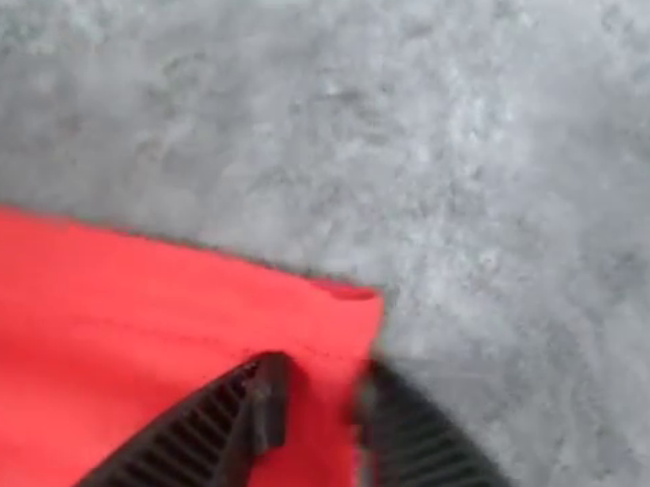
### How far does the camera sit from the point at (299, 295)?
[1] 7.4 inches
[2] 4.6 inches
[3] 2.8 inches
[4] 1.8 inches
2

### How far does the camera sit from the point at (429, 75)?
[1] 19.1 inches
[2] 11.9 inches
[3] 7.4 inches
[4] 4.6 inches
4

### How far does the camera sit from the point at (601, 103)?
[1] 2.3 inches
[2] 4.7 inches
2

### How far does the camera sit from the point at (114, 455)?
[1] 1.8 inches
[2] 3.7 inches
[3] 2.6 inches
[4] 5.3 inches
2

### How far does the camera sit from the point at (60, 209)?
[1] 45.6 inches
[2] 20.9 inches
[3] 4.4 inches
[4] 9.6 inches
3

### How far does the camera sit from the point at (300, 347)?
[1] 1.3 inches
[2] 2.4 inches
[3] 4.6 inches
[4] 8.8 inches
3

